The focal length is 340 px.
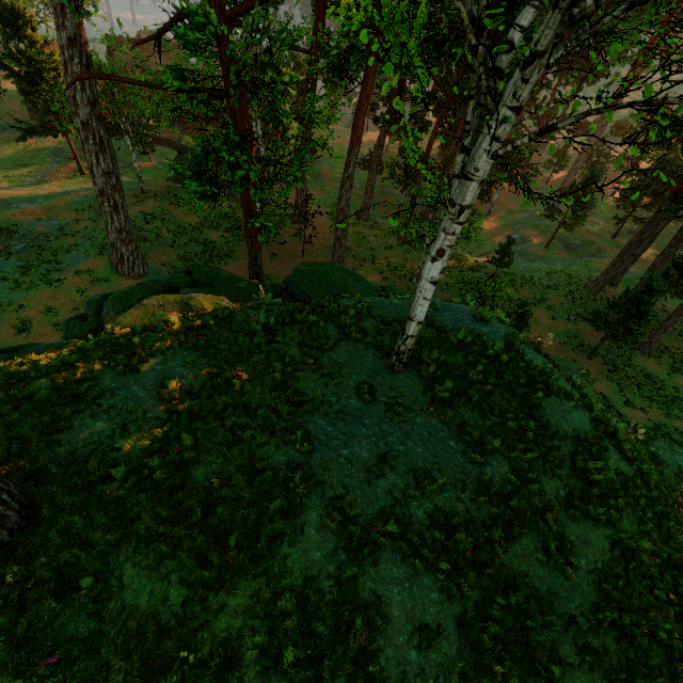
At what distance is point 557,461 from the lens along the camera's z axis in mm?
8359

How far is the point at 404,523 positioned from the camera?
6.46 meters

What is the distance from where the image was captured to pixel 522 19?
5051mm

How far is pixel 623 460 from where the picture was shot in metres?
9.96

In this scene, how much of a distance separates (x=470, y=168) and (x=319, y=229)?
91.2 ft

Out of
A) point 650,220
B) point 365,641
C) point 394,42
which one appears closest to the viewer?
point 394,42

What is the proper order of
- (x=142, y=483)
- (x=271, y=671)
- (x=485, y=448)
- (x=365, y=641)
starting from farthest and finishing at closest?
(x=485, y=448) → (x=142, y=483) → (x=365, y=641) → (x=271, y=671)

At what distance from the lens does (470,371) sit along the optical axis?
9.16 meters

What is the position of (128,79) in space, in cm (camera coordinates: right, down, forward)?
(-597, -735, 958)

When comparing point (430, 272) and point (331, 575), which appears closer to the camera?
point (331, 575)

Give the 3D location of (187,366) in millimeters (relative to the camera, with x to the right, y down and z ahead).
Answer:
(-3588, 583, 7945)

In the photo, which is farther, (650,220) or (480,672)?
(650,220)

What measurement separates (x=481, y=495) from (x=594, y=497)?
10.9 feet

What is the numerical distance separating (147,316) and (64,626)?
739 centimetres

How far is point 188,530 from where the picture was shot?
5609 millimetres

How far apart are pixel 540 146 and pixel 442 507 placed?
69444 mm

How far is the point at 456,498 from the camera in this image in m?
7.08

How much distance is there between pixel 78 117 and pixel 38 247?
13.9 meters

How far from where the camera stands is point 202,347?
27.4 ft

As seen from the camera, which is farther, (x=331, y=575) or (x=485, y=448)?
(x=485, y=448)

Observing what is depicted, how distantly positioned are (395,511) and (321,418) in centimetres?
234

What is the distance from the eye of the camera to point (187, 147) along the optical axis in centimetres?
3422

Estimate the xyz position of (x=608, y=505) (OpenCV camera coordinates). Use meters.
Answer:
(6.53, 4.00, 8.34)
